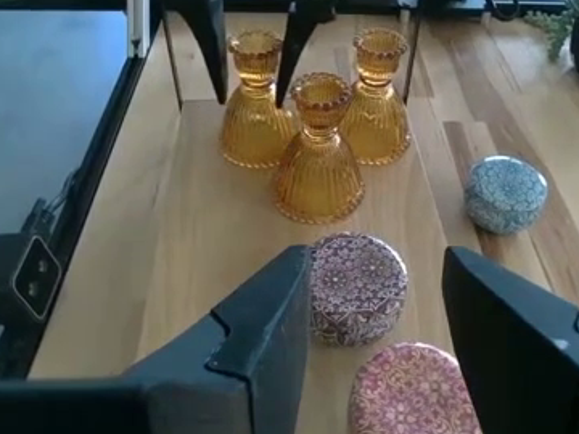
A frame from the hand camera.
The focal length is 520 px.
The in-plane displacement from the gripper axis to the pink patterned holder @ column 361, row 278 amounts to 0.1 inches right and 4.0 inches down.
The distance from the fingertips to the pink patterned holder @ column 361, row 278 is 7.3 inches.
